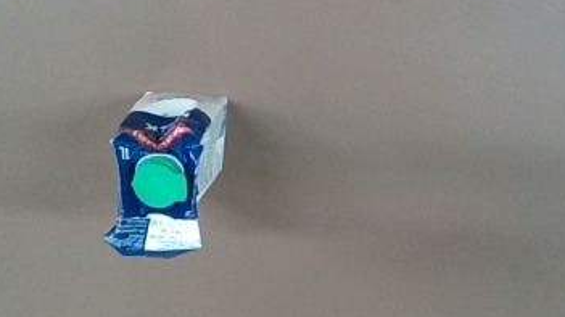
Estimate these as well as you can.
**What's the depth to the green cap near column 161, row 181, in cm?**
In this image, the depth of the green cap near column 161, row 181 is roughly 39.8 cm.

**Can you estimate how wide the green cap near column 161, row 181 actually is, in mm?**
The breadth of the green cap near column 161, row 181 is about 35 mm.

